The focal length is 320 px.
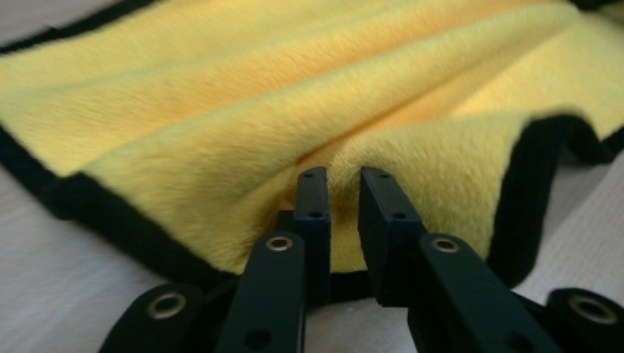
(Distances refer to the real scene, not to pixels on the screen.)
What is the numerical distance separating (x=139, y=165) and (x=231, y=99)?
0.060 meters

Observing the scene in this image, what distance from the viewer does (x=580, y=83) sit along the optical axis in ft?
0.624

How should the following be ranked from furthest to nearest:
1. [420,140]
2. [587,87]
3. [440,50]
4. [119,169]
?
[587,87] → [440,50] → [420,140] → [119,169]

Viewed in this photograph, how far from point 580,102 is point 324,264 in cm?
19.3

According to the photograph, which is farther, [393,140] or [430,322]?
[393,140]

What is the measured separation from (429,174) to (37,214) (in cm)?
13.9

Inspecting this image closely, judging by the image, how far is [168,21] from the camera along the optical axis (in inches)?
6.53

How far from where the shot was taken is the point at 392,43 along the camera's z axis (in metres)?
0.177

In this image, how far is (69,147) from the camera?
104mm

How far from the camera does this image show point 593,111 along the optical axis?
17.9 centimetres

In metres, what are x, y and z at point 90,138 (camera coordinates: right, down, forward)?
(-0.076, -0.013, 0.108)

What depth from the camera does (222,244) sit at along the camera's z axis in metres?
0.095

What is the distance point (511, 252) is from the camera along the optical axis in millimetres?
107

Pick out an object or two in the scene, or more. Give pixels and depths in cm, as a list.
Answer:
- ridge (412,158): 11.0 cm

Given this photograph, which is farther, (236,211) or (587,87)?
(587,87)

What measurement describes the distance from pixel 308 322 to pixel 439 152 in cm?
7.4

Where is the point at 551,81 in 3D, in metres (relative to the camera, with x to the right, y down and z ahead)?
(0.140, -0.056, 0.186)

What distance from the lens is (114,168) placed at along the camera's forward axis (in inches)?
3.67
